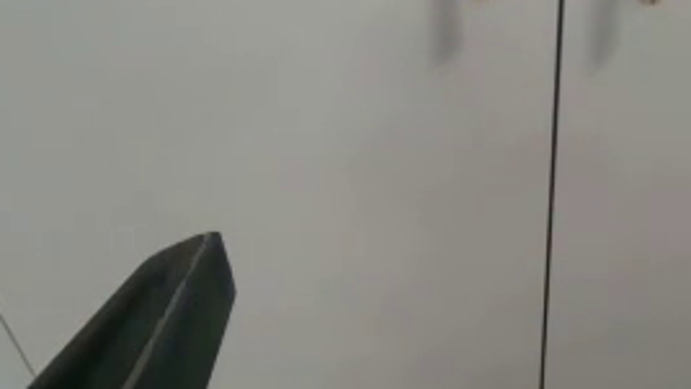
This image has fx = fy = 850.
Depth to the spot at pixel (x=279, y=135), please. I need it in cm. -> 50.8 centimeters
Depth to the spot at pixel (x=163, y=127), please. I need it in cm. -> 52.0 centimeters
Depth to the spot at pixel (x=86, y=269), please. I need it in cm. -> 60.4 centimeters
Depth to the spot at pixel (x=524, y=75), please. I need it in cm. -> 45.5 centimeters
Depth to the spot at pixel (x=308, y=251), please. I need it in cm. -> 56.0 centimeters
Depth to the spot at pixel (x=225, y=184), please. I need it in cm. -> 53.8 centimeters
